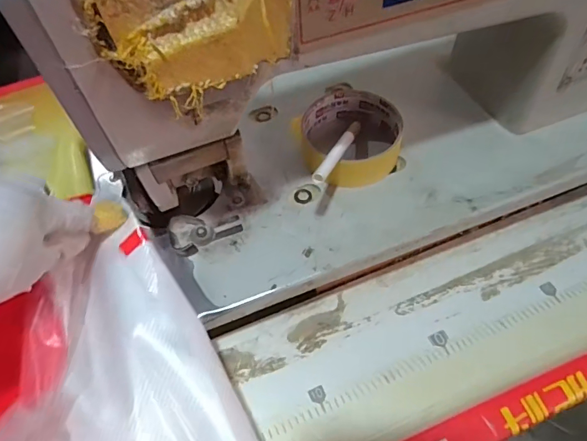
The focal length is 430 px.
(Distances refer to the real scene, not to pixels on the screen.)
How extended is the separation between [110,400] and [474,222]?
0.281 metres

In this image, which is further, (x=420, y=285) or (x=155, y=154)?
(x=420, y=285)

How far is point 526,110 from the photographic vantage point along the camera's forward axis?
1.138 feet

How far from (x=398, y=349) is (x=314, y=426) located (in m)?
0.084

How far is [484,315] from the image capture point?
1.108 feet

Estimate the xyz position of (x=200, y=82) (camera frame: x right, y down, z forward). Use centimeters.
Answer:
(-4.5, -6.6, 20.8)

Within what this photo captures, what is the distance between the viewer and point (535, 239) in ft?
1.224

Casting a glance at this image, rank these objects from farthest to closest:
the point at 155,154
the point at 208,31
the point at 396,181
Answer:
the point at 396,181 > the point at 155,154 > the point at 208,31

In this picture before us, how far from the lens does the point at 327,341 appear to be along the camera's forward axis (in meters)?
0.332

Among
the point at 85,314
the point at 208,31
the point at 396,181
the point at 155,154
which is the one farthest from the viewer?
the point at 396,181

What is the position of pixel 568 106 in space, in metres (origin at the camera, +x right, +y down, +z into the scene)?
(0.225, -0.093, 0.355)

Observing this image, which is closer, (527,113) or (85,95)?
(85,95)

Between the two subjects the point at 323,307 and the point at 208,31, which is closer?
the point at 208,31

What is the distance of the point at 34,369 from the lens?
0.261 metres

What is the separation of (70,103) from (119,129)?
0.028m

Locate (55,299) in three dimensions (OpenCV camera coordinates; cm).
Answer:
(-15.6, 5.2, 28.6)

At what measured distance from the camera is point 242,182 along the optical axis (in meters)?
0.317

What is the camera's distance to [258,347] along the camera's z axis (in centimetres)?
33.1

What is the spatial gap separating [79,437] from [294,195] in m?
0.217

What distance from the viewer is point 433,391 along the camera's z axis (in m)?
0.308

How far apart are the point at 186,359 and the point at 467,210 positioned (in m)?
0.227

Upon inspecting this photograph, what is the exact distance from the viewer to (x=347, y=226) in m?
0.327
